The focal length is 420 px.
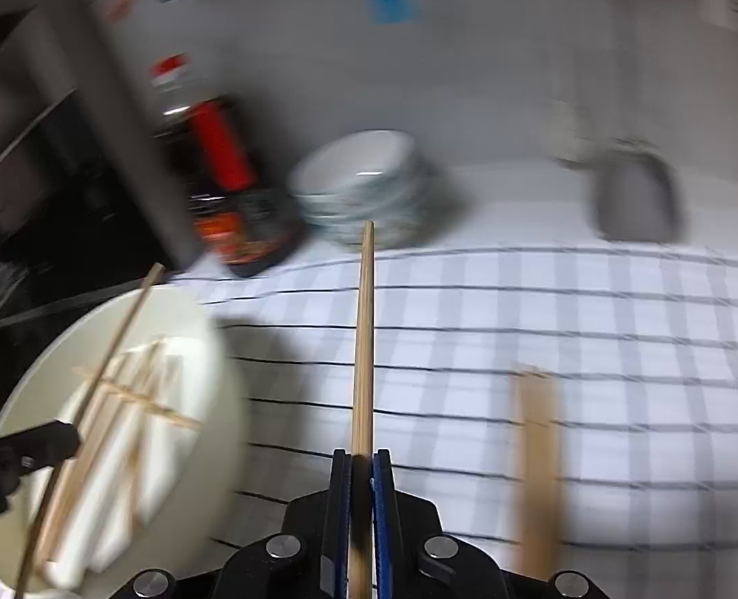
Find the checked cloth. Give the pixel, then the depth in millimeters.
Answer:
[663,381], 231 millimeters

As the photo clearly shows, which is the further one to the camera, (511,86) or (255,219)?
(255,219)

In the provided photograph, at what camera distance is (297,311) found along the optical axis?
37.8cm

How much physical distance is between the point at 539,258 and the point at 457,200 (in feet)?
0.505

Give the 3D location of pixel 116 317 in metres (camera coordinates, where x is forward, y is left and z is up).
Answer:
(0.363, 0.250, -0.009)

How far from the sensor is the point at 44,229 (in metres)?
0.510

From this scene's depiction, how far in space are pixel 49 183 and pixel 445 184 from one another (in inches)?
20.51

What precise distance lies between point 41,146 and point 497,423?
0.604 meters

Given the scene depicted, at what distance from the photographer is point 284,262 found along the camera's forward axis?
1.507 feet

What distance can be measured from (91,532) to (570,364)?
0.377 metres

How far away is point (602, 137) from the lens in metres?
0.359

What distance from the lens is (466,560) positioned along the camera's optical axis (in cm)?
6.8

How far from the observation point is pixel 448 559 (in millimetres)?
69

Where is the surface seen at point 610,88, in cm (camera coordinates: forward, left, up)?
(32.5, -23.3, 21.8)

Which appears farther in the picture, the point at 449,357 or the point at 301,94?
the point at 301,94

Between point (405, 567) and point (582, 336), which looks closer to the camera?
point (405, 567)

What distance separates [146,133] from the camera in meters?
0.454

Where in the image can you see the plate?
(220, 381)

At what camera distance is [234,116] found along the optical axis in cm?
38.0
